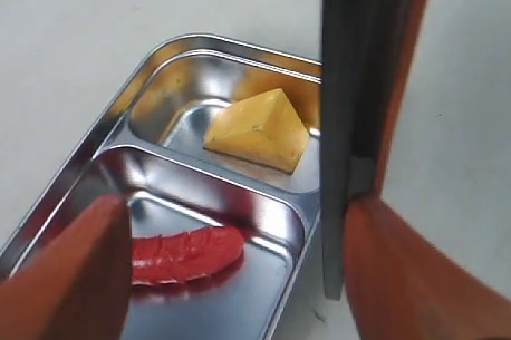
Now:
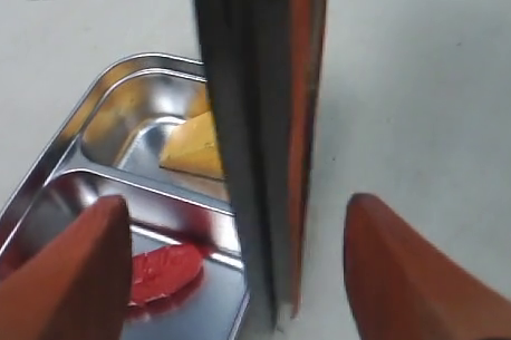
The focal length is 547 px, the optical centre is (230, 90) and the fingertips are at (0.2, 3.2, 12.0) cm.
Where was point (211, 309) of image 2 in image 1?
[251, 293]
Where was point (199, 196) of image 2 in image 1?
[242, 179]
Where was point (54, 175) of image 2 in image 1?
[102, 149]
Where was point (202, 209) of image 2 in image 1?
[246, 191]
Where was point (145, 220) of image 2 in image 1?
[188, 199]
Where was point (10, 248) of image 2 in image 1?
[57, 217]
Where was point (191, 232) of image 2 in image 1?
[233, 214]
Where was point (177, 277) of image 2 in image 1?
[219, 258]
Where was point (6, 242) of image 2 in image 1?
[54, 210]
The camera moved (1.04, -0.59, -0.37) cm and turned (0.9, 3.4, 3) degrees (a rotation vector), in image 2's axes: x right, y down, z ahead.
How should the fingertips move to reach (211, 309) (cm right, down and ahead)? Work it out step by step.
In image 1: (251, 293)
Lens distortion: small
Without the rotation = (251, 293) rotated by (-0.9, -3.4, -3) degrees = (229, 302)
Disparity in x = 229 − 211 = 18 px
Pixels from centre = 229 − 230 = -1 px
Depth = (focal length × move right − pixels from centre × move ahead) ÷ disparity = (547 × 1.04 − (-1) × (-0.37)) ÷ 18 = (568.88 − 0.37) ÷ 18 = 568.51 ÷ 18 = 31.6 cm
Right of the camera ≈ -1.1 cm
Down from the camera ≈ 12.5 cm
From the fingertips = (right, down, depth) − fingertips = (-1.1, 12.5, 31.6) − (0.2, 3.2, 12.0) = (-1.3, 9.3, 19.6) cm
Between the fingers? no
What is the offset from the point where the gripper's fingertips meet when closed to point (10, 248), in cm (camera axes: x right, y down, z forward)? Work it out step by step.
In image 1: (57, 217)
Lens distortion: small, but there's too little parallax to triangulate reliably
Estimated depth ≈ 31.7 cm
Right of the camera ≈ -12.6 cm
Down from the camera ≈ 9.0 cm
From the fingertips = (right, down, depth) − fingertips = (-12.6, 9.0, 31.7) − (0.2, 3.2, 12.0) = (-12.8, 5.8, 19.7) cm
Between the fingers? no
